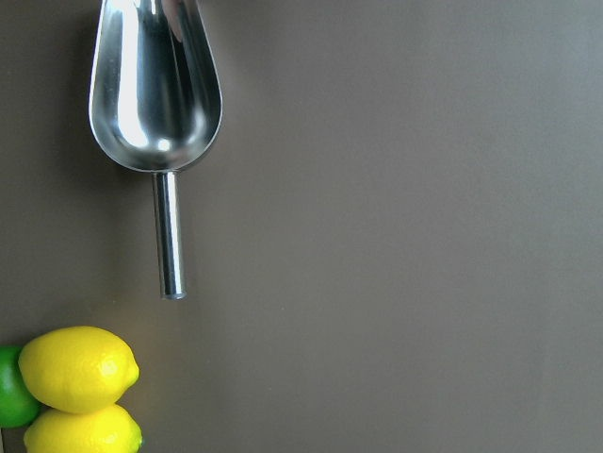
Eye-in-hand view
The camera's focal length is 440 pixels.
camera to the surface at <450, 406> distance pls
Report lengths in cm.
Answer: 41.0 cm, roughly.
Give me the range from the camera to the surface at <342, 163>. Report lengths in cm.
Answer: 37.3 cm or so.
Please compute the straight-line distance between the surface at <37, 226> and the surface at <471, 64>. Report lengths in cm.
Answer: roughly 39.1 cm
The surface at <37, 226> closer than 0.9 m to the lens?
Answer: Yep.
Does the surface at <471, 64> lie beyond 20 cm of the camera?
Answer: Yep.
